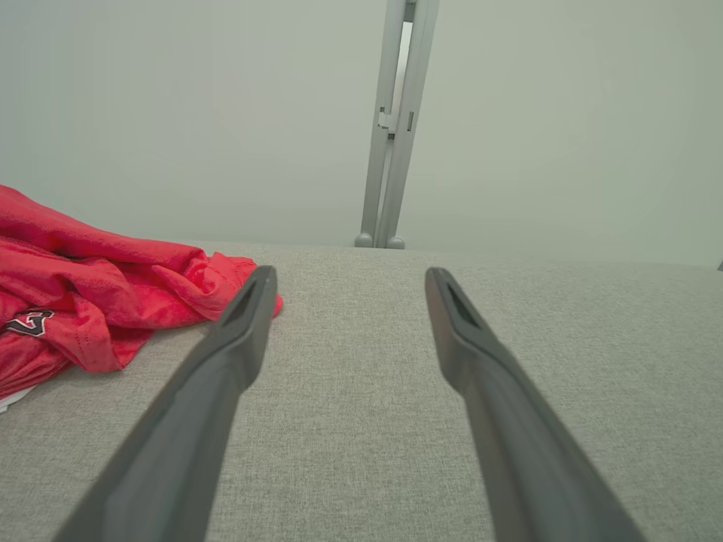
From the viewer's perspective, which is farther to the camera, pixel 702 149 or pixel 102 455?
pixel 702 149

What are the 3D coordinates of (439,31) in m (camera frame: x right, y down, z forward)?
(0.133, -0.408, 0.617)

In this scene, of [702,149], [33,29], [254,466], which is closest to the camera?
[254,466]

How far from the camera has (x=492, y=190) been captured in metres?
0.79

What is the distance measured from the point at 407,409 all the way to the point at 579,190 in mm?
762

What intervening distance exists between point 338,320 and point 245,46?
52.8 cm

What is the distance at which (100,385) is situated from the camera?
0.25 metres

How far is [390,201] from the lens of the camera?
2.528ft

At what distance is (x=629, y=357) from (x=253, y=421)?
327mm

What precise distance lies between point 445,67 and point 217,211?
512mm

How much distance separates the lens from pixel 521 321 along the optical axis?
14.39 inches

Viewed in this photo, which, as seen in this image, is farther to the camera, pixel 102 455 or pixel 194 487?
pixel 102 455

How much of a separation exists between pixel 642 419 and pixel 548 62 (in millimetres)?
640

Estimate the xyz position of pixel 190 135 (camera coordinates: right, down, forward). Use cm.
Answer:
(-31.6, -25.1, 65.4)

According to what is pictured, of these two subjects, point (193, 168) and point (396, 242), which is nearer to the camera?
point (193, 168)

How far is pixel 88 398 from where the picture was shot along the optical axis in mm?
236

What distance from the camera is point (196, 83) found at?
0.61 metres

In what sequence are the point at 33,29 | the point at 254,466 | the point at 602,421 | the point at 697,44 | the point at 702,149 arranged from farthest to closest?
the point at 702,149 → the point at 697,44 → the point at 33,29 → the point at 602,421 → the point at 254,466

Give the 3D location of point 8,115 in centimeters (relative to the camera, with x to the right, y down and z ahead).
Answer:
(-62.4, -27.5, 58.5)

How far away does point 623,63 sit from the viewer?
69.0 cm

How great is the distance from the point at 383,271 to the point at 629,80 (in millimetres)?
675

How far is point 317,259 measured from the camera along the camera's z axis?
43.5cm

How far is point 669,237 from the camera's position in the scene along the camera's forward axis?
929mm
